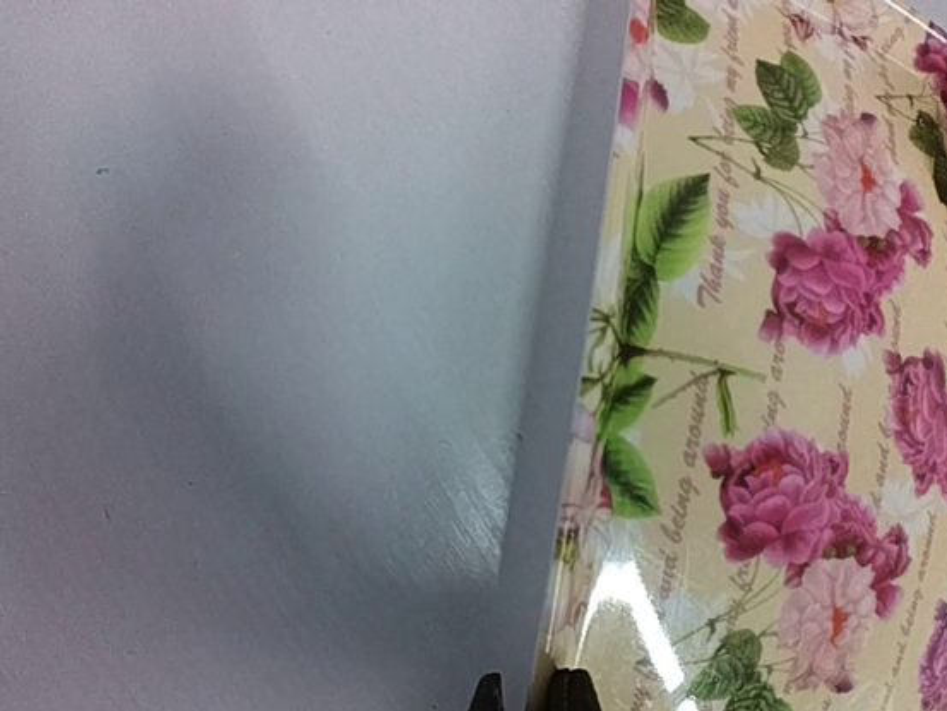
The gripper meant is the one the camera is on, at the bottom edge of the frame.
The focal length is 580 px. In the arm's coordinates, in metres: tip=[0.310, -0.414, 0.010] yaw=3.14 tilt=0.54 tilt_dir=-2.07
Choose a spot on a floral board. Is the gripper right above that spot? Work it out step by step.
Floral board: pixel (805, 480)
Going straight down, the gripper lands at: (524, 679)
Gap right in the picture: about 0.060 m
Gap up in the picture: about 0.036 m
Picture right, in the arm's axes = (cos(yaw), sin(yaw)) = (cos(3.14), sin(3.14)) = (-1.000, 0.002)
Picture up, in the arm's axes = (-sin(yaw), cos(yaw)) = (-0.002, -1.000)
Move = gap right * picture right + gap up * picture up = 0.060 * (-1.000, 0.002) + 0.036 * (-0.002, -1.000) = (-0.060, -0.036) m
Goal = tip + move = (0.310, -0.414) + (-0.060, -0.036) = (0.250, -0.450) m
Distance to move = sqrt((-0.060)^2 + (-0.036)^2) = 0.070 m
Lined up (within 0.02 m)? 0.070 >= 0.02, so no
